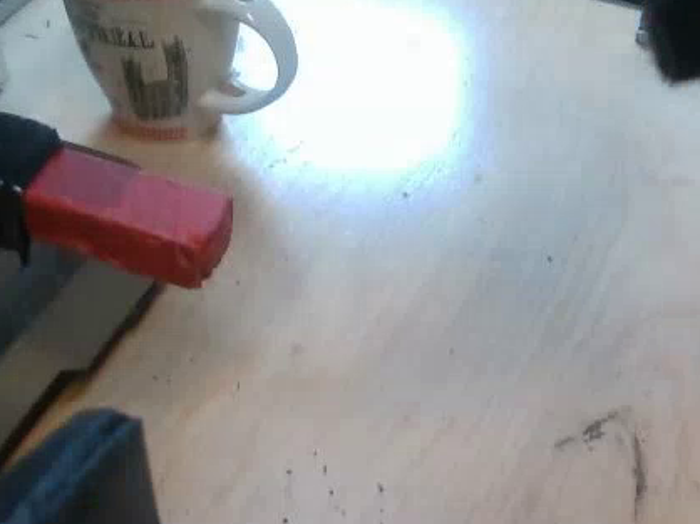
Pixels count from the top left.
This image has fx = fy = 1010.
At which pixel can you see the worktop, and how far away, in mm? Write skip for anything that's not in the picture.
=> x=528, y=315, 427 millimetres
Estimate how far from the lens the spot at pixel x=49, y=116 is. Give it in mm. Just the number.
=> 512
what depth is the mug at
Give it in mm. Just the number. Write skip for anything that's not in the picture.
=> 429
